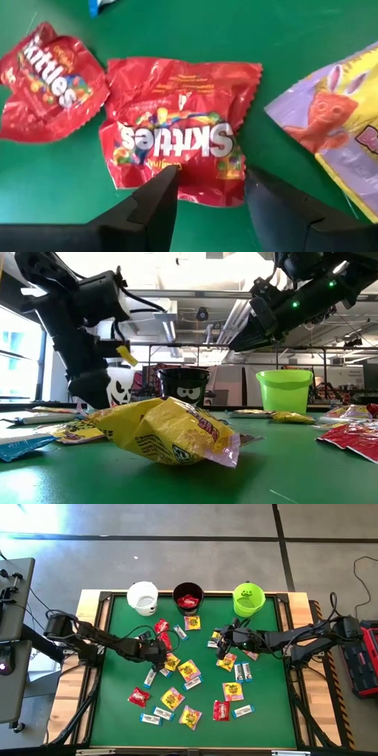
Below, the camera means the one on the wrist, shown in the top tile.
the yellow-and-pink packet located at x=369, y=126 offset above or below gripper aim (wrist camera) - 2.7 cm up
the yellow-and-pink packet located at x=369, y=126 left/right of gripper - right
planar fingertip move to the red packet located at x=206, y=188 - 0.4 cm left, 0.4 cm down
